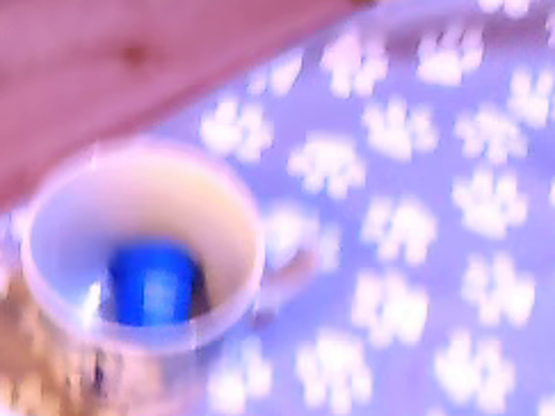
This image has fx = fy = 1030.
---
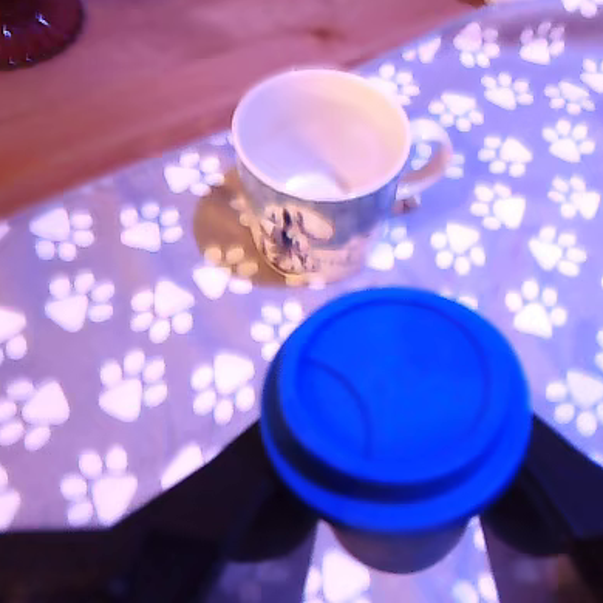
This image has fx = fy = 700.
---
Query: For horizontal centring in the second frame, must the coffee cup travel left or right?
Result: left
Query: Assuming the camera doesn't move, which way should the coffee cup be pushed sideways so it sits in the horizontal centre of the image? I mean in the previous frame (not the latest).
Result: right
